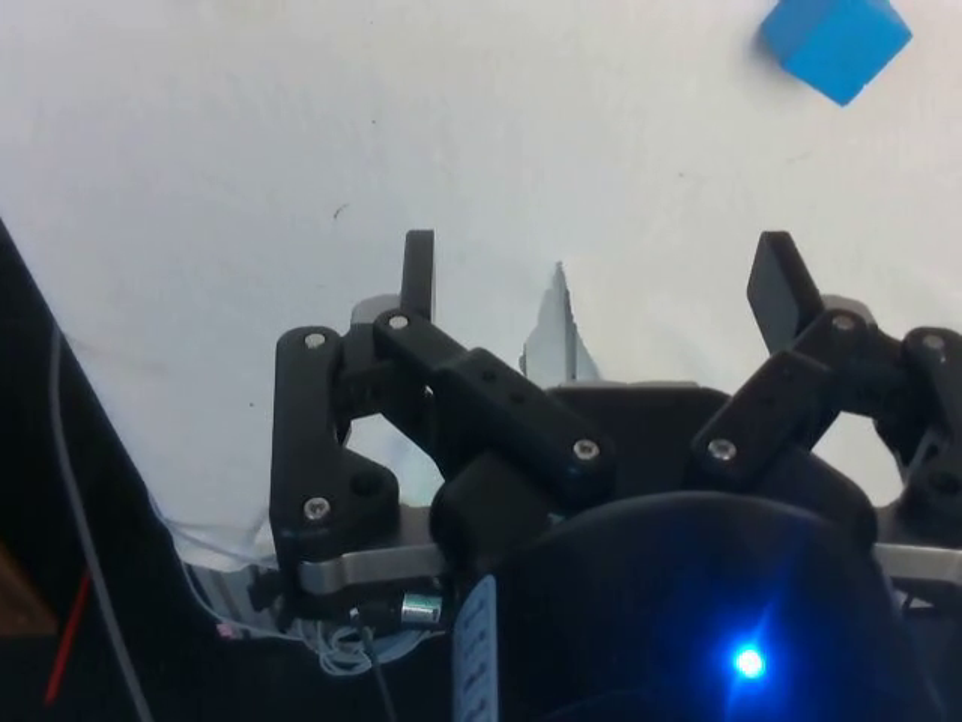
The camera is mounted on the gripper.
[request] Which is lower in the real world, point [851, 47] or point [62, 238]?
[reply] point [62, 238]
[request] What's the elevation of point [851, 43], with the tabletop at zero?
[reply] 5.1 cm
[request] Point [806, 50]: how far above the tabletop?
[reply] 5.1 cm
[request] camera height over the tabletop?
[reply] 50.9 cm
